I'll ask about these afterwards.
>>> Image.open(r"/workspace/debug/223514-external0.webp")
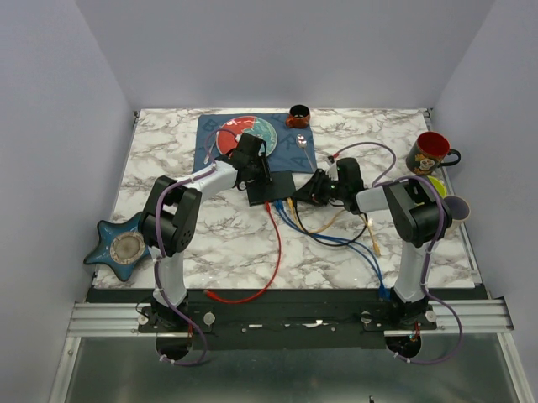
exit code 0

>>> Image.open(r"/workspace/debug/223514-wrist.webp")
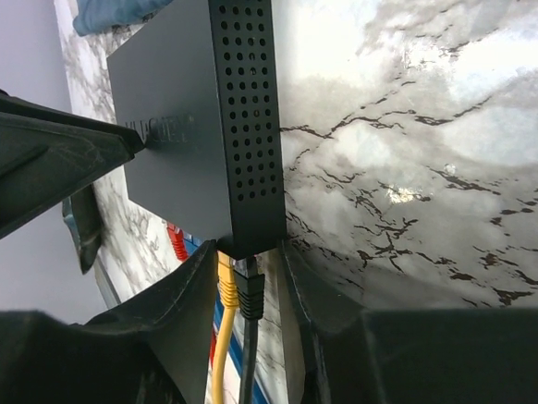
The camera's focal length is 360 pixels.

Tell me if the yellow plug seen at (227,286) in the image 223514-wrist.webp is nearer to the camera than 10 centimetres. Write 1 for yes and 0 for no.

0

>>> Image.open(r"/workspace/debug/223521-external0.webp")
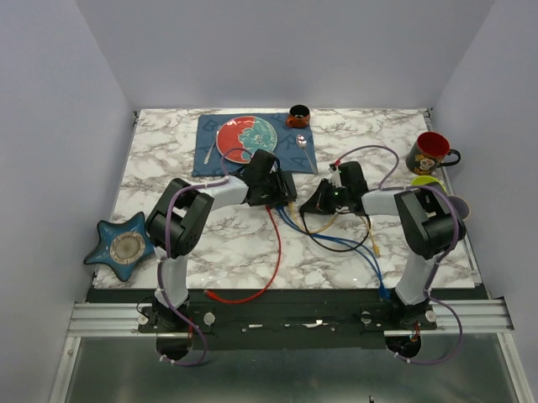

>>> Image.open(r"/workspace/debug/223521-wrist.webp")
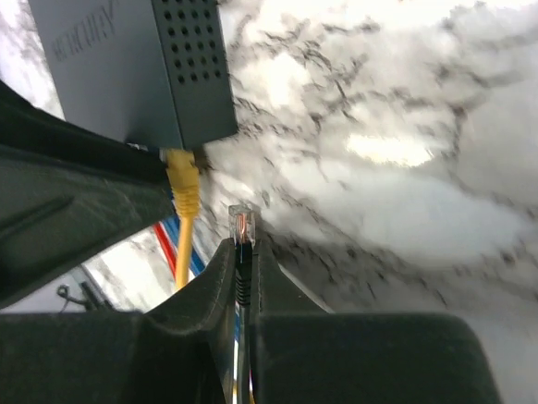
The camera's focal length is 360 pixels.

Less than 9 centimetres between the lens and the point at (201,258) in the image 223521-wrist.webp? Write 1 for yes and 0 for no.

0

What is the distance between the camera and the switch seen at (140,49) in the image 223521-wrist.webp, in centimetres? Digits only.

13

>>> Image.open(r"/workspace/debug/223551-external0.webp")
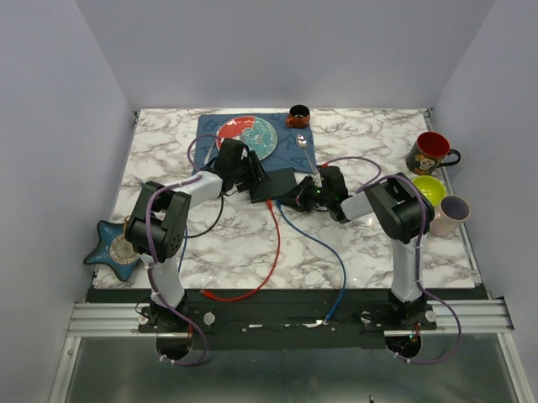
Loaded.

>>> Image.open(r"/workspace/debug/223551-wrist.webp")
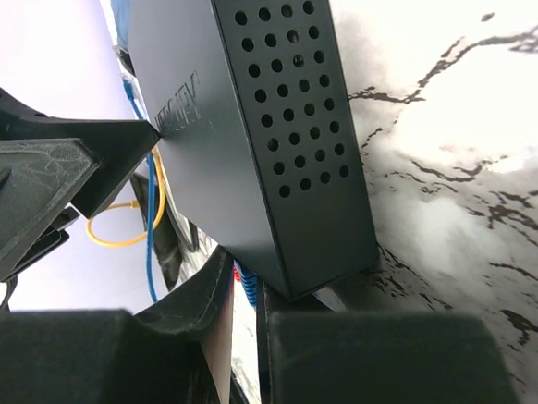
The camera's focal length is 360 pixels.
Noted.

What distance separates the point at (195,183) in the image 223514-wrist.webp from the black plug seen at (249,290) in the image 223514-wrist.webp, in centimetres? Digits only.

5

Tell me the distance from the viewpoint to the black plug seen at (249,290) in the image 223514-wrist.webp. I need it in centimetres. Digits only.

15

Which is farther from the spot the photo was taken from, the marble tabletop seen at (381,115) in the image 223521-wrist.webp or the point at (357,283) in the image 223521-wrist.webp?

point at (357,283) in the image 223521-wrist.webp

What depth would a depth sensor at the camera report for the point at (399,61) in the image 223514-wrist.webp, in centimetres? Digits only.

9

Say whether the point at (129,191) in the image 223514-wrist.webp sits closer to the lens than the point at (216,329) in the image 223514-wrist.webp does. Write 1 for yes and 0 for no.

0

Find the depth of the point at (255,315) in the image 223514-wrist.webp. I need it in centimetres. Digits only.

16

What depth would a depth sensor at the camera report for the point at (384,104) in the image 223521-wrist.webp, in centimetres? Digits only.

9

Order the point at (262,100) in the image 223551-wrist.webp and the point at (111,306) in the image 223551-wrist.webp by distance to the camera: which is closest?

point at (262,100) in the image 223551-wrist.webp

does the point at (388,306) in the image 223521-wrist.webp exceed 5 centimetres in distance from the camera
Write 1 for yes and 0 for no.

1

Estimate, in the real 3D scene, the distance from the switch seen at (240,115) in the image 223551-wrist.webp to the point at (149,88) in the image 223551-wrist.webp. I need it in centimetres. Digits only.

12

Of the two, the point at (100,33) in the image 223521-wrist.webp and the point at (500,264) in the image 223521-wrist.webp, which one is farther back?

point at (100,33) in the image 223521-wrist.webp

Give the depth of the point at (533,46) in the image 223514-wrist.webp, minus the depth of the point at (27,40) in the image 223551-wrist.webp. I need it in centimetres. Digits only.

-47

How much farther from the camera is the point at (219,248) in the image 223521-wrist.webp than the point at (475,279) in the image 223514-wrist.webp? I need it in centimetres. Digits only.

4

